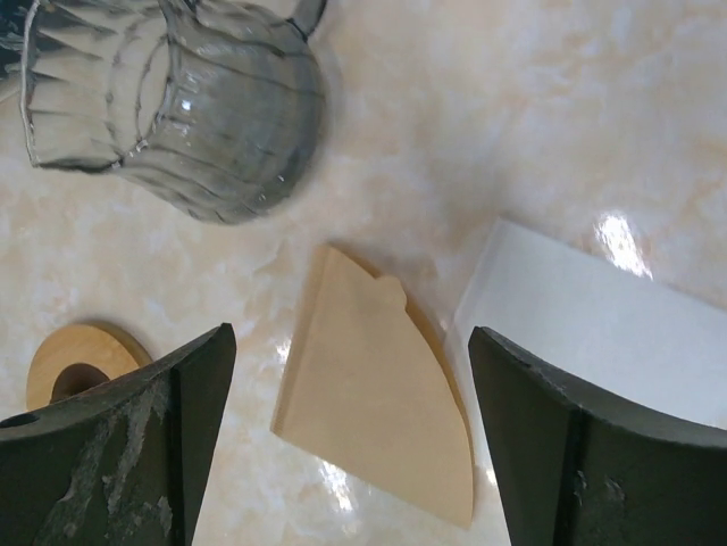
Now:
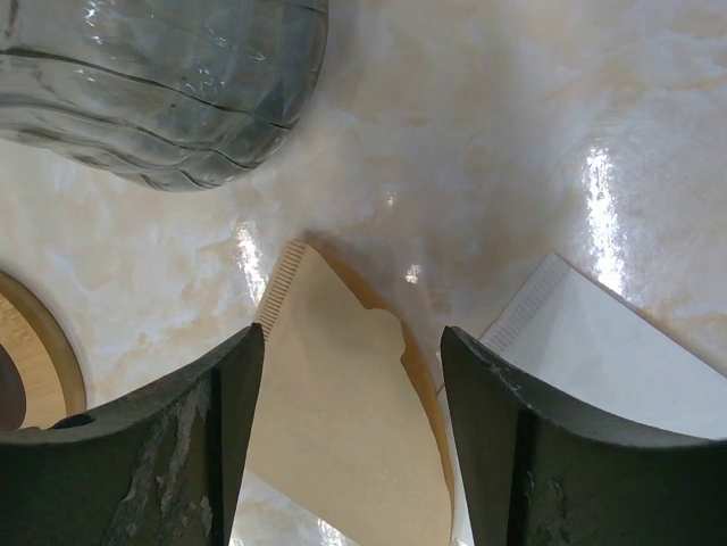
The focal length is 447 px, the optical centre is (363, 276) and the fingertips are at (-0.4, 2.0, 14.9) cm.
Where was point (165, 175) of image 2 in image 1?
[231, 209]
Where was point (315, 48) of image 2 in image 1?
[319, 117]
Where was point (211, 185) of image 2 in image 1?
[262, 214]
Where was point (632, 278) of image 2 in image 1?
[554, 222]
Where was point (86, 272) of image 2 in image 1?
[173, 309]
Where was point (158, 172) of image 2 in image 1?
[228, 206]
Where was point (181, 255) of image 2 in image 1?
[242, 280]
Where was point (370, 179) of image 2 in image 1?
[366, 195]
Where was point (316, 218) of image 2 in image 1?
[334, 230]
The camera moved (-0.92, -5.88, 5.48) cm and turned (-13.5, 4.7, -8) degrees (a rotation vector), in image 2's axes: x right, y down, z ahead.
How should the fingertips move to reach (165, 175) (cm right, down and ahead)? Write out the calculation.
Same point in image 1: (231, 209)
Lens distortion: small
Corrected for the turn = (231, 209) rotated by (13.5, -4.7, 8) degrees = (198, 69)
Parallax in y = 69 - 175 = -106 px
Pixels from centre = 69 - 276 = -207 px
Depth = (focal length * move down - pixels from centre * move ahead) / parallax = (447 * (-5.88) - (-207) * 5.48) / (-106) = (-2628.36 - (-1134.36)) / (-106) = -1494 / (-106) = 14.1 cm
Right of the camera = (x - centre x) * depth / focal length = (165 - 363) * 14.1 / 447 = -6.2 cm
Down from the camera = (y - centre y) * depth / focal length = (175 - 276) * 14.1 / 447 = -3.2 cm
From the fingertips = (right, down, depth) - fingertips = (-6.2, -3.2, 14.1) - (-0.4, 2.0, 14.9) = (-5.8, -5.2, -0.8) cm
If I closed now, would that point be between the fingertips? no
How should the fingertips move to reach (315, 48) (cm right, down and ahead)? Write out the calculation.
Same point in image 1: (319, 117)
Lens distortion: small
Corrected for the turn = (319, 117) rotated by (13.5, -4.7, 8) degrees = (307, -26)
Parallax in y = -26 - 48 = -74 px
Pixels from centre = -26 - 276 = -302 px
Depth = (focal length * move down - pixels from centre * move ahead) / parallax = (447 * (-5.88) - (-302) * 5.48) / (-74) = (-2628.36 - (-1654.96)) / (-74) = -973.4 / (-74) = 13.2 cm
Right of the camera = (x - centre x) * depth / focal length = (315 - 363) * 13.2 / 447 = -1.4 cm
Down from the camera = (y - centre y) * depth / focal length = (48 - 276) * 13.2 / 447 = -6.7 cm
From the fingertips = (right, down, depth) - fingertips = (-1.4, -6.7, 13.2) - (-0.4, 2.0, 14.9) = (-1.0, -8.7, -1.7) cm
If I closed now, would that point be between the fingertips? no
